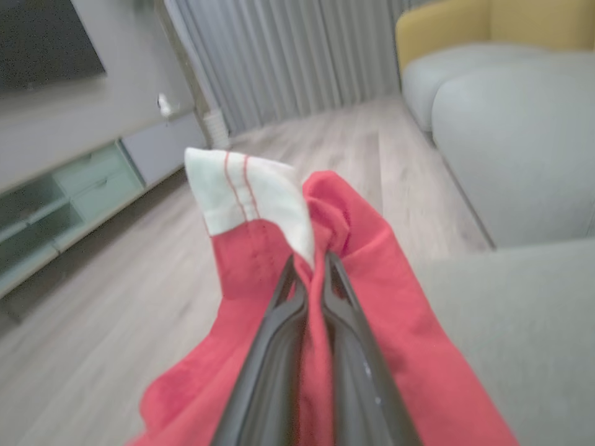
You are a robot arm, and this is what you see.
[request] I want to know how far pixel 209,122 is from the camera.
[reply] 292.5 cm.
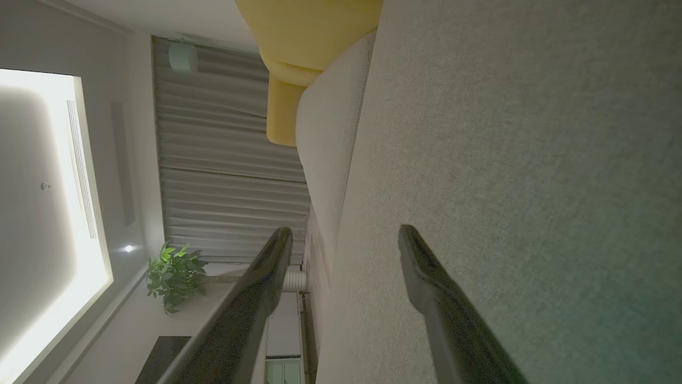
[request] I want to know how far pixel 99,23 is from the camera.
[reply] 240.6 cm.
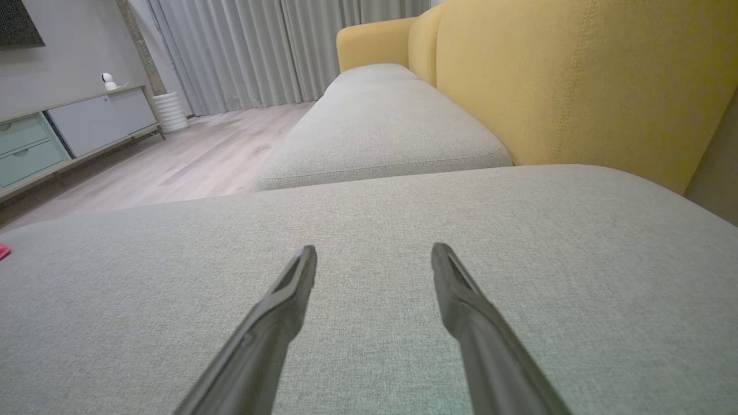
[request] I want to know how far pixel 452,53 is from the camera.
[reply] 106.0 cm.
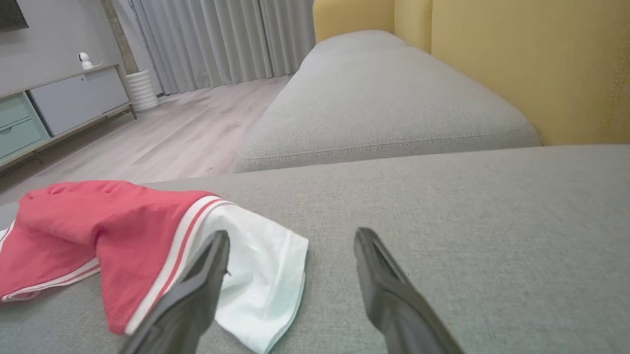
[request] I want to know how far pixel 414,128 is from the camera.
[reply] 56.2 cm.
